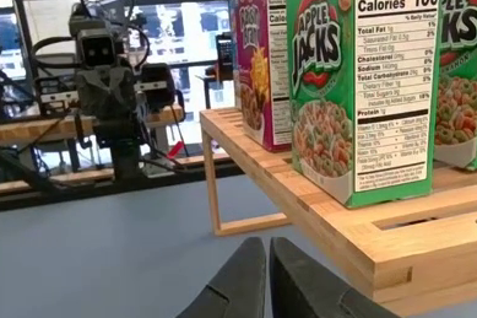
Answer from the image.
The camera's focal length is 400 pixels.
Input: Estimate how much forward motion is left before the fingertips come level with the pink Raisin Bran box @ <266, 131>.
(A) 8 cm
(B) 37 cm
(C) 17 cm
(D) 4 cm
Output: (C) 17 cm
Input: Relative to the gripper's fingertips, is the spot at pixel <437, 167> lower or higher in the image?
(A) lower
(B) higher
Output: (B) higher
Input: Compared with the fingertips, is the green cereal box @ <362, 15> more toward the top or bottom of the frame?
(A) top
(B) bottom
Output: (A) top
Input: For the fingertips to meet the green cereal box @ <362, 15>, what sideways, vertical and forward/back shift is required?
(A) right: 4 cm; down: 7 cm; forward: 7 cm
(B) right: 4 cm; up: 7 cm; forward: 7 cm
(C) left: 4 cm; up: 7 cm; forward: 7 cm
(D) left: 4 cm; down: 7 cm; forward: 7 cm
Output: (B) right: 4 cm; up: 7 cm; forward: 7 cm
